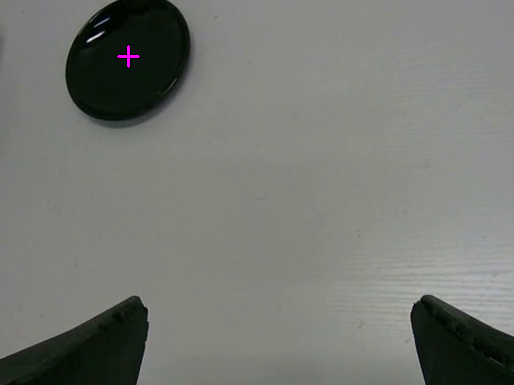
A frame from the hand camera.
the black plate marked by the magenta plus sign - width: 14.7 cm
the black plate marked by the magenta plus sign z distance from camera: 47.1 cm
